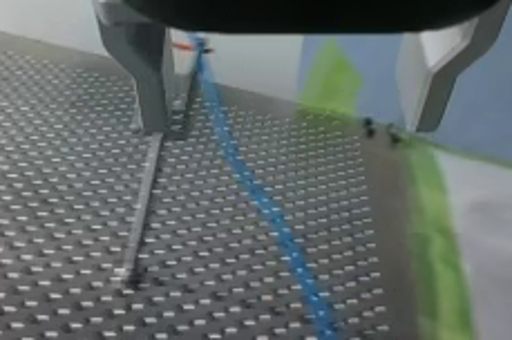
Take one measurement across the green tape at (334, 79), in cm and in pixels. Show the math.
Real size ≈ 6.7 cm
Edges: (310, 69), (359, 89)
Apparent size = sqrt((359 - 310)^2 + (89 - 69)^2) = 53 px
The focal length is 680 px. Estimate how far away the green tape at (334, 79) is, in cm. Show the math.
Depth = focal length * real size / apparent size = 680 * 6.7 / 53 = 86.0 cm
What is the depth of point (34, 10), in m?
1.298
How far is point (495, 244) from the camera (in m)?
0.606
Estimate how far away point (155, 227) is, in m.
0.508
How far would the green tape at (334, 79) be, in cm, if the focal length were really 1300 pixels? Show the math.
Depth = focal length * real size / apparent size = 1300 * 6.7 / 53 = 164.3 cm
